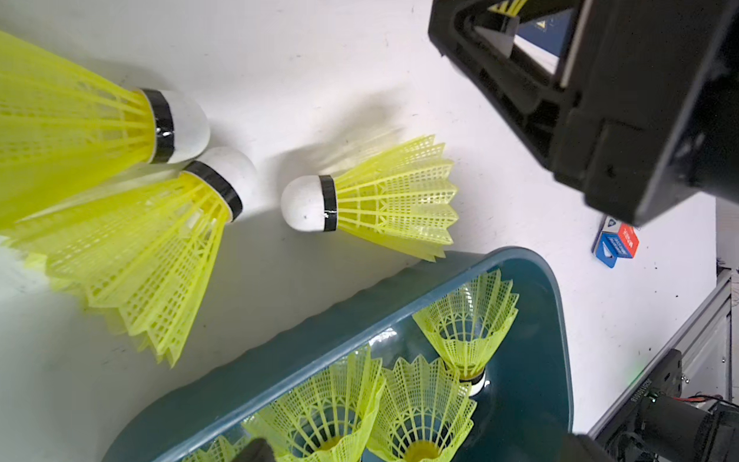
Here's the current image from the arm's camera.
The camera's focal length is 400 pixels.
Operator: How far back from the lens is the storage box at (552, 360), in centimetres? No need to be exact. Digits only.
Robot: 24
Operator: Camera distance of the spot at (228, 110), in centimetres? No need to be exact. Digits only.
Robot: 19
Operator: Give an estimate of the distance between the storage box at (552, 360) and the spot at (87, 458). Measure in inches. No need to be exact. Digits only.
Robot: 9
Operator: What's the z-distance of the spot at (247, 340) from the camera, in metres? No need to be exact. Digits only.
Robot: 0.20
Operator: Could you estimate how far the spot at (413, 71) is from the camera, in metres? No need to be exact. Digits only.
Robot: 0.23
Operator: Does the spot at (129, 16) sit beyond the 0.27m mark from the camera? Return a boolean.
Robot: false
